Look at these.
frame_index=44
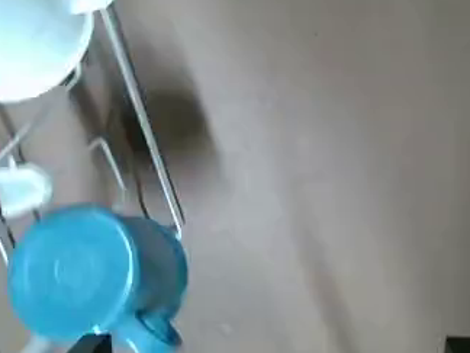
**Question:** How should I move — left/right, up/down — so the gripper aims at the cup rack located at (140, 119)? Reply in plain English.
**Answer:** Roughly 11.7 cm to the left and 5.0 cm up.

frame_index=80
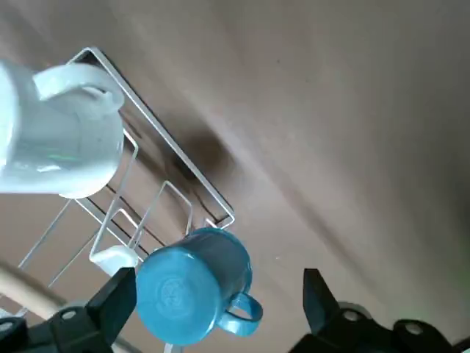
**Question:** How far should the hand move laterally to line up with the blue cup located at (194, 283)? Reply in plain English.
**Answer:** 1.9 cm to the left or so.

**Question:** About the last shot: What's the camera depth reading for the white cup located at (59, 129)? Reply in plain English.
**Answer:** Roughly 14.1 cm.

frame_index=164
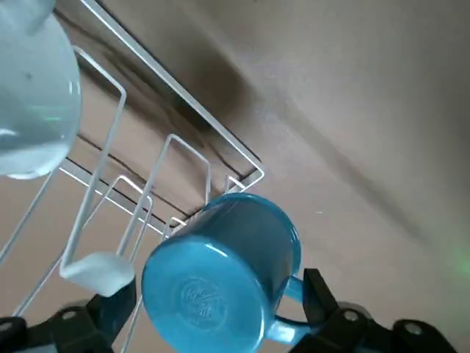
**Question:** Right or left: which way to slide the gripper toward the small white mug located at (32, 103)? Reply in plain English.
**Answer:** Pretty sure it's left.

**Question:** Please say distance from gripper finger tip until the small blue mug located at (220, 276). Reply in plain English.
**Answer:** approx 3.4 cm

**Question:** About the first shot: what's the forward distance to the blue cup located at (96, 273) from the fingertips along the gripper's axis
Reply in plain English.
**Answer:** About 10.8 cm along the axis.

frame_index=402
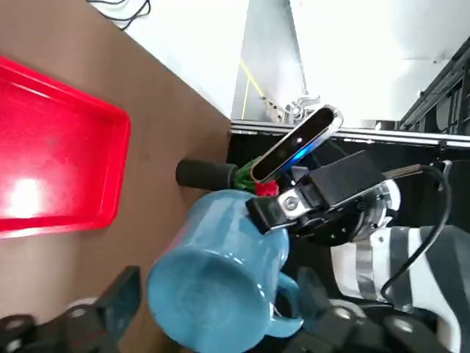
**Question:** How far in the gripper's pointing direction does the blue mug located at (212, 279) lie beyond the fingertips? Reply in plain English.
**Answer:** Looks like 1.5 cm.

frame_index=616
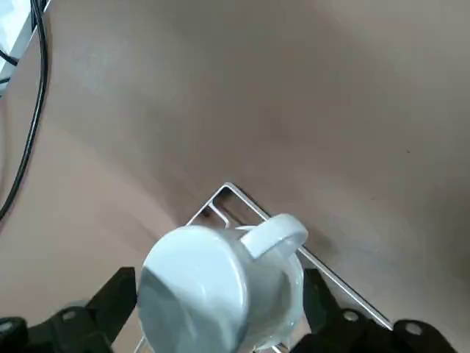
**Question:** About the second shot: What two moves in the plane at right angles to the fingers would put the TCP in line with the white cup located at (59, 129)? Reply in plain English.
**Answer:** About 8.0 cm to the left and 7.8 cm up.

